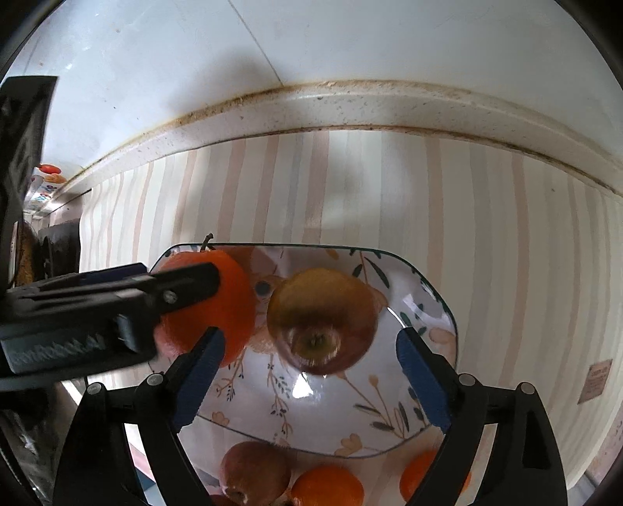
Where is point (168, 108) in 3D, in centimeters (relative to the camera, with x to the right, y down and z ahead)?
(-13.3, -14.7, 16.3)

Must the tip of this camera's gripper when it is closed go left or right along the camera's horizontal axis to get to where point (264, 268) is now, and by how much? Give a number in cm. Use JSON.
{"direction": "left", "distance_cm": 3.3}

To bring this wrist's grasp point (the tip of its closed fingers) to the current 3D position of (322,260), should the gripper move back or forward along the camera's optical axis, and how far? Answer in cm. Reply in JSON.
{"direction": "forward", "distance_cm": 2.6}

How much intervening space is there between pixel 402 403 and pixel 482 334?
8.1 cm

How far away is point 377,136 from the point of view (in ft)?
0.569

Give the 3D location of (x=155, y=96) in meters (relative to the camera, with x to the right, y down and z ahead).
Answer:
(-0.135, -0.148, 0.140)

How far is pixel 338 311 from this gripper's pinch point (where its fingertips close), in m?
0.025

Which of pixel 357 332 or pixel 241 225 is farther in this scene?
pixel 241 225

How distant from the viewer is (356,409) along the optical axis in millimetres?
157

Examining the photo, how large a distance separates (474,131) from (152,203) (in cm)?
34.2

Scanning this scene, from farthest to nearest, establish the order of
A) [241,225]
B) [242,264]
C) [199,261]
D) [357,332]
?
[241,225] > [242,264] > [199,261] > [357,332]

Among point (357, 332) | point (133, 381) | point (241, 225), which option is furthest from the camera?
point (133, 381)

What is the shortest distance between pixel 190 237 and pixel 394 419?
24.0 centimetres

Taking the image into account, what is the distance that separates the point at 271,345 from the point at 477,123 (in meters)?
0.246

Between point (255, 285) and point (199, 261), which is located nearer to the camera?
point (199, 261)

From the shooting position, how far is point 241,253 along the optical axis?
168mm

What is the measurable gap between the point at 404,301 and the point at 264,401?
5.43 inches

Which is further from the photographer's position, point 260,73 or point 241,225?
point 241,225

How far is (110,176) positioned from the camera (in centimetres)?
27.0

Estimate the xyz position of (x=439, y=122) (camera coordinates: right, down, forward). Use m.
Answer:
(0.106, -0.115, 0.149)

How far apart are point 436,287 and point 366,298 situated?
0.242ft

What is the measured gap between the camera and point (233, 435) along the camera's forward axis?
19.3 centimetres

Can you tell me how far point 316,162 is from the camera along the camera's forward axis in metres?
0.186

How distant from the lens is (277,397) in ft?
0.575

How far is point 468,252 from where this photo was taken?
0.497 ft

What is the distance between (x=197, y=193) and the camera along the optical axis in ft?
0.713

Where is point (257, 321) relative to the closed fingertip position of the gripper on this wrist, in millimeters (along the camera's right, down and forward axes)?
(-41, 8, 53)
